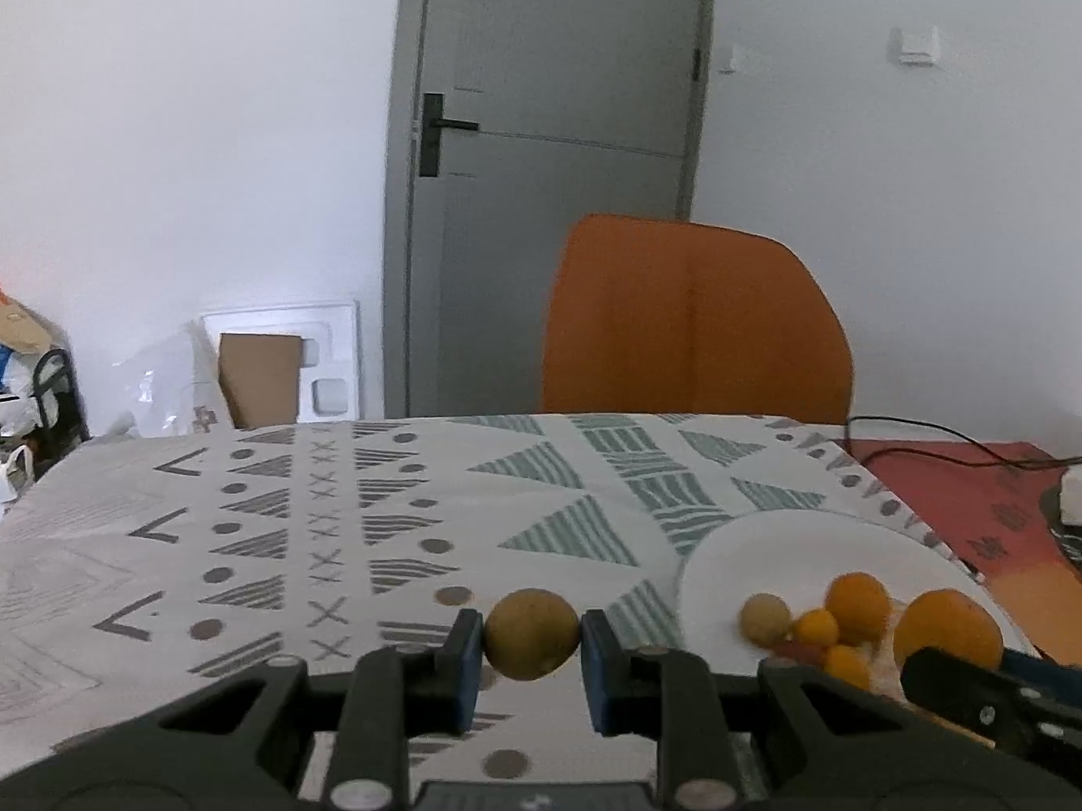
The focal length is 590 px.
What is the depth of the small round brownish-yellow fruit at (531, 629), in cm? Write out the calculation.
Real size ≈ 2.3 cm
Endpoints: (531, 588), (531, 680)
Size in the image = 680 − 588 = 92 px
Distance from the camera = focal length × real size / size in the image = 590 × 2.3 / 92 = 14.8 cm
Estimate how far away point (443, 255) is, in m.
1.524
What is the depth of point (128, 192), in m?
1.175
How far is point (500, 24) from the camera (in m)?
1.212
